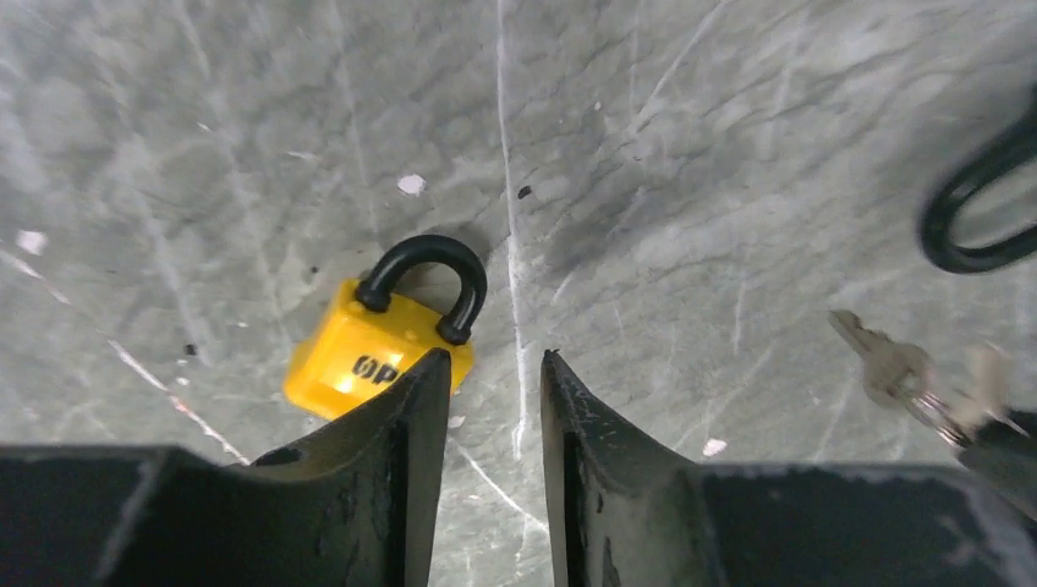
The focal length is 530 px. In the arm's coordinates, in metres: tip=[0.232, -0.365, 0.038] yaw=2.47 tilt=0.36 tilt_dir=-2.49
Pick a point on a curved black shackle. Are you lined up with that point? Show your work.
Curved black shackle: pixel (471, 289)
Spot straight below the gripper: (491, 306)
Gap right in the image ≈ -0.006 m
Gap up in the image ≈ 0.012 m
Image right, in the arm's axes = (cos(yaw), sin(yaw)) = (cos(2.47), sin(2.47)) = (-0.783, 0.622)
Image up, in the arm's axes = (-sin(yaw), cos(yaw)) = (-0.622, -0.783)
Move = gap right * image right + gap up * image up = -0.006 * (-0.783, 0.622) + 0.012 * (-0.622, -0.783) = (-0.003, -0.013) m
Target = tip + move = (0.232, -0.365) + (-0.003, -0.013) = (0.229, -0.378) m
Distance to move = sqrt((-0.003)^2 + (-0.013)^2) = 0.013 m
Lined up (within 0.02 m)? 0.013 < 0.02, so yes
